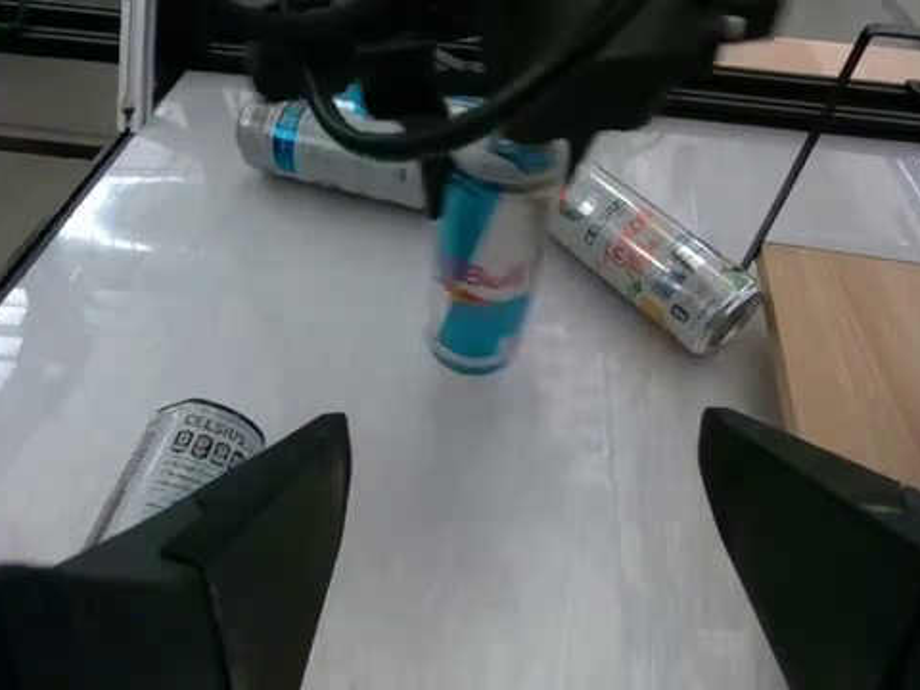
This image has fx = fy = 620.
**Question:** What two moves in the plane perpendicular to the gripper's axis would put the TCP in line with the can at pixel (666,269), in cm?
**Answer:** It's 10.9 cm to the right and 3.5 cm down in the gripper's frame.

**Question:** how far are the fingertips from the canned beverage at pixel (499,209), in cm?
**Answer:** It's 16.4 cm.

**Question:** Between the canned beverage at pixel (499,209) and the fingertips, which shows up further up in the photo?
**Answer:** In the photo, the canned beverage at pixel (499,209) appears further up.

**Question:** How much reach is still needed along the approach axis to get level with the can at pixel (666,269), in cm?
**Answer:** Estimated 26.5 cm.

